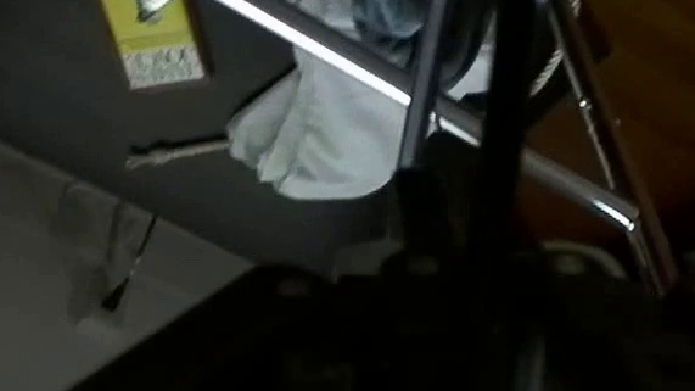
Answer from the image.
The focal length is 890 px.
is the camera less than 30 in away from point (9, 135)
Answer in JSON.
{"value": false}
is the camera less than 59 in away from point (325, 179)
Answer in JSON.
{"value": true}
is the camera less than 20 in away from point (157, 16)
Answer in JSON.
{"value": false}
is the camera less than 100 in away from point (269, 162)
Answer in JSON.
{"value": true}
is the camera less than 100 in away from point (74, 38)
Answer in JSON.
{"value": true}
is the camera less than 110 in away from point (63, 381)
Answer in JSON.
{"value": true}
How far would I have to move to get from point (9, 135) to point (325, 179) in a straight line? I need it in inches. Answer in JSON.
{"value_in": 17.6}
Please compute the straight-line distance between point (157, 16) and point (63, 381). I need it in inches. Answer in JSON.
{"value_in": 25.7}
